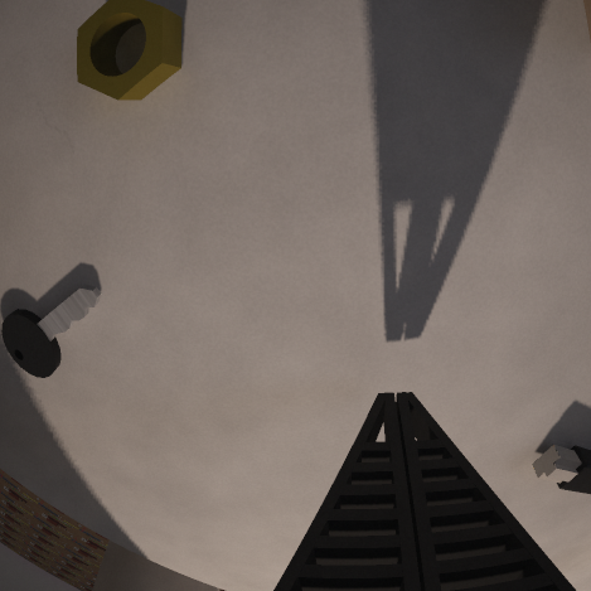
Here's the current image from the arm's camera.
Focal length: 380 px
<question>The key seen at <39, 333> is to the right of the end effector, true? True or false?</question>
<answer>False.</answer>
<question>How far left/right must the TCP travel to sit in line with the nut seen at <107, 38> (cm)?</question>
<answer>5.9 cm left.</answer>
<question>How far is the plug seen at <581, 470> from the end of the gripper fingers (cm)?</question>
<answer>8.4 cm.</answer>
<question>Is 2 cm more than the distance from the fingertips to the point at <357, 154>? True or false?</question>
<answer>False.</answer>
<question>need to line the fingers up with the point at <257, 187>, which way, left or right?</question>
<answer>Left.</answer>
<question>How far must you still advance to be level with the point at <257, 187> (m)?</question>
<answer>0.007 m.</answer>
